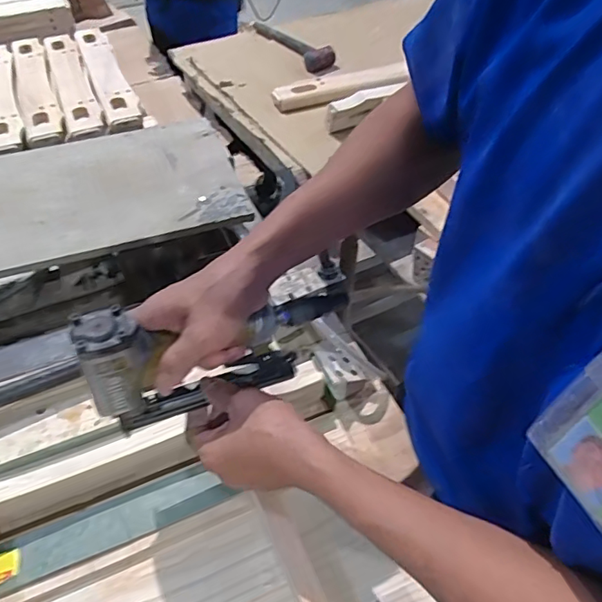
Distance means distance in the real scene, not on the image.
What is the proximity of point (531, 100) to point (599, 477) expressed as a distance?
179 millimetres

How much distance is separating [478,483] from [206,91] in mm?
1079

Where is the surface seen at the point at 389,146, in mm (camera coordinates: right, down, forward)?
(75, -132, 445)

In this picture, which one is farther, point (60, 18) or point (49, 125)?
point (60, 18)

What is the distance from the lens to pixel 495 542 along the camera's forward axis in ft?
1.117

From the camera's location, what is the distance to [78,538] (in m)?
0.489

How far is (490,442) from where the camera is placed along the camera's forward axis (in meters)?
0.347

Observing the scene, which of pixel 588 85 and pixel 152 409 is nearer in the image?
pixel 588 85

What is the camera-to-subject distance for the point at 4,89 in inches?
41.54

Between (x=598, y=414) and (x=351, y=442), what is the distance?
372 mm

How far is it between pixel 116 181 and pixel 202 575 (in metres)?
0.522

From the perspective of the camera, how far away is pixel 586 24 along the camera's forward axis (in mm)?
235

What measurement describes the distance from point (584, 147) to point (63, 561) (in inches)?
20.73

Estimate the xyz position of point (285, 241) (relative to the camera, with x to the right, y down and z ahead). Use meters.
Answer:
(-0.014, -0.049, 0.426)

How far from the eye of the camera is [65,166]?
742 millimetres

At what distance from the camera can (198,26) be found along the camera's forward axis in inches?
62.12

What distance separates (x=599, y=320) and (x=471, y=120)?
15.0 centimetres

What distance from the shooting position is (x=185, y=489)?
52.6 centimetres

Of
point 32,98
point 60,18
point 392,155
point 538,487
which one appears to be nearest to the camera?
point 538,487

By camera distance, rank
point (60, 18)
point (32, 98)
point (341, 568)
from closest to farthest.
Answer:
point (341, 568) → point (32, 98) → point (60, 18)

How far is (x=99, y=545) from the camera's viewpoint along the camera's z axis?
1.601 feet

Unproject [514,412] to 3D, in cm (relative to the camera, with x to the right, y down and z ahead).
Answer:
(12.4, 6.5, 31.4)

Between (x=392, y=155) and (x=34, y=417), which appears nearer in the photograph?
(x=392, y=155)
